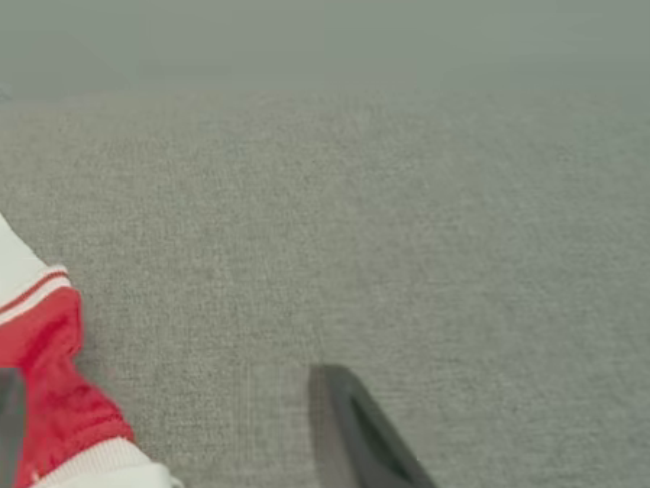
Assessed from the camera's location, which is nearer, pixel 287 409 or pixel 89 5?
pixel 287 409

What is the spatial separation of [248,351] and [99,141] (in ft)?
0.460

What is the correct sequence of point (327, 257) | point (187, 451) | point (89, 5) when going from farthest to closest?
point (89, 5), point (327, 257), point (187, 451)

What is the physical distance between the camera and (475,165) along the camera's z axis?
0.311 meters

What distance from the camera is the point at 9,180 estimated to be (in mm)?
271

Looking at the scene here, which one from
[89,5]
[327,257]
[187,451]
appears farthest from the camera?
[89,5]

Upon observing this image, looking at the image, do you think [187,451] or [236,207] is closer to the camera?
[187,451]

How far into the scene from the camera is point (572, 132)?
0.343 meters

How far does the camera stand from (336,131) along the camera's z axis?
1.067 feet

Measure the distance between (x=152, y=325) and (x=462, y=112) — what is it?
19.1cm

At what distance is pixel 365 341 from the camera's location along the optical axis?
222mm

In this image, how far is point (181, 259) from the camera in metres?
0.243

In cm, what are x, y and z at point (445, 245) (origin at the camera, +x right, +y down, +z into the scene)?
(4.0, 0.1, 26.6)

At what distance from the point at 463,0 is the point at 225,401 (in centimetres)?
50.3

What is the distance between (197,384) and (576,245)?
0.481 ft

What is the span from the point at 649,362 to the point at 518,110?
0.155 m

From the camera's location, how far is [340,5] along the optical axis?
0.595 meters

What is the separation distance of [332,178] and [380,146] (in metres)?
0.033

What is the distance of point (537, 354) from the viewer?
0.746ft

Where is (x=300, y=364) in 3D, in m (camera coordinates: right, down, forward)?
(-0.007, 0.035, 0.211)

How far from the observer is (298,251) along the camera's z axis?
0.254 metres

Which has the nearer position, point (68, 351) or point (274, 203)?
point (68, 351)

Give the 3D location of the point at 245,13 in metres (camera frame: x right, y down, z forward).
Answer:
(-0.064, -0.178, 0.576)
